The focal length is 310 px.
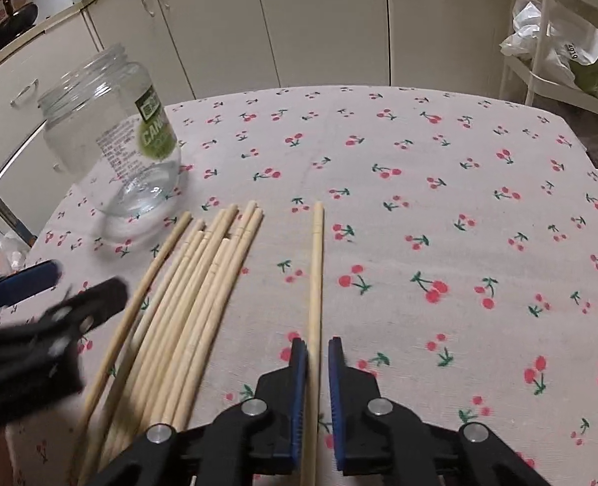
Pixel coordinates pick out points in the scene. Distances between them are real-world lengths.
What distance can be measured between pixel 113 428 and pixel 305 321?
0.114 meters

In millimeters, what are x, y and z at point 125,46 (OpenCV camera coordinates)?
(-704, -814, 902)

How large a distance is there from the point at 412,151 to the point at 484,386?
150 mm

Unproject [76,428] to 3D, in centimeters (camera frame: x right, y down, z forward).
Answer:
(-12.6, 9.6, 11.2)

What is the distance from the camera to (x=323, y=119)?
0.750ft

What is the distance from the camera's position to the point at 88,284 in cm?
17.4

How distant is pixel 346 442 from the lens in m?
0.064

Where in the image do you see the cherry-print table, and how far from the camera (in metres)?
[465, 220], 0.148 metres

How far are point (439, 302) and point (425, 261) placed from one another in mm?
23

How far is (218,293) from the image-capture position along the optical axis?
147 mm

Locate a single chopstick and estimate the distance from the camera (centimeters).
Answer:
(315,279), 14.4 centimeters

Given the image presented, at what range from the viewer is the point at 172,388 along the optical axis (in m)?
0.120

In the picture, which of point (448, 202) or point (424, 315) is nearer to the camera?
point (424, 315)

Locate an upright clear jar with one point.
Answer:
[117, 140]

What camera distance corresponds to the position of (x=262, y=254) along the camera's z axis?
0.160 m

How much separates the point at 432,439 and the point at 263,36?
1.036m

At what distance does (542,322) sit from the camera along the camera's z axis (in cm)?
10.5

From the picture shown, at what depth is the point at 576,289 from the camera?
0.108m

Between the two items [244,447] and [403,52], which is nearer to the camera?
[244,447]

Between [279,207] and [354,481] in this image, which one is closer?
[354,481]
